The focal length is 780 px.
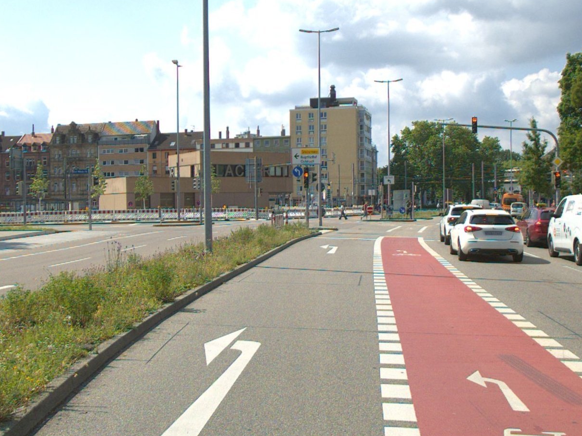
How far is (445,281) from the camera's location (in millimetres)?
16130

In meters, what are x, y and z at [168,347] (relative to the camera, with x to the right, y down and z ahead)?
(-1.31, 1.33, 8.30)

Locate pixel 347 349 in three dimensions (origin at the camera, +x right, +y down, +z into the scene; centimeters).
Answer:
(62, 137, 850)

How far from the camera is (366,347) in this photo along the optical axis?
28.3 feet

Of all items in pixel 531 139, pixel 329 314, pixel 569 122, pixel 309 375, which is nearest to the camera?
pixel 309 375

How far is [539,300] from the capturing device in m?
13.2

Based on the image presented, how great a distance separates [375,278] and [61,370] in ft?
36.0

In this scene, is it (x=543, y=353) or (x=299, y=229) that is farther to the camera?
(x=299, y=229)

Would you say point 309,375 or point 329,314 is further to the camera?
point 329,314

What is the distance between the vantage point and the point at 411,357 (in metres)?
8.12

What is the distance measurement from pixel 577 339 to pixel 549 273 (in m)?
9.36

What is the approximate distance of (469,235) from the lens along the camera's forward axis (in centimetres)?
2225

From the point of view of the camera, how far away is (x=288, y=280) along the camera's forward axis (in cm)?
1609

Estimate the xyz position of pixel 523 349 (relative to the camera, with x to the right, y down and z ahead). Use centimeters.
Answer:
(256, 138, 864)

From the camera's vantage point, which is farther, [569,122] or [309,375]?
[569,122]

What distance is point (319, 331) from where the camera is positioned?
9.66m

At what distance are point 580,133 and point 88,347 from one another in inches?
2857

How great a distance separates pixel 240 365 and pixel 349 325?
2879 mm

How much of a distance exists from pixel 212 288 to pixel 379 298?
3175mm

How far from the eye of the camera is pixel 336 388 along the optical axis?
6.65m

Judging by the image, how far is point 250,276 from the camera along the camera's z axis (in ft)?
54.8

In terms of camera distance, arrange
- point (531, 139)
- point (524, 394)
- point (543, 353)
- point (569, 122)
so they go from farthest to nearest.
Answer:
point (569, 122)
point (531, 139)
point (543, 353)
point (524, 394)

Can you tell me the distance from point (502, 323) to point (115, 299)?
5.25 metres
